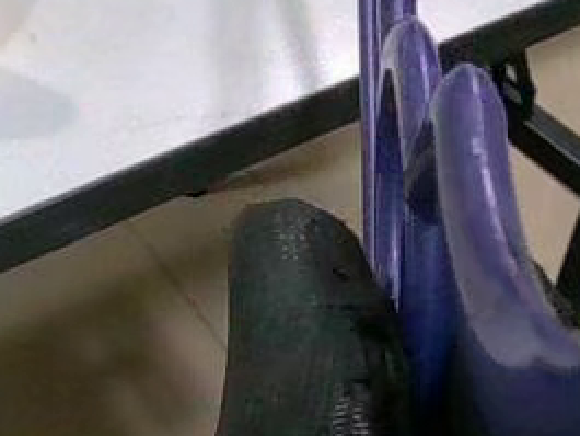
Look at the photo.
How far apart, point to point, are pixel <47, 198> and pixel <386, 342>?
a: 63 mm
b: 148 mm
c: 97 mm
d: 41 mm
b
When you look at this photo, can you tell me which of the two, pixel <462, 123> or pixel <219, 18>, is positioned farther away from the camera that took it?
a: pixel <462, 123>
b: pixel <219, 18>
b
Estimate how far from the lens pixel <47, 198> is.
a: 420 mm
b: 203 mm
b
Measure the straight-line distance from pixel <219, 18> to pixel <489, 110>.
a: 186 mm
b: 266 mm
a
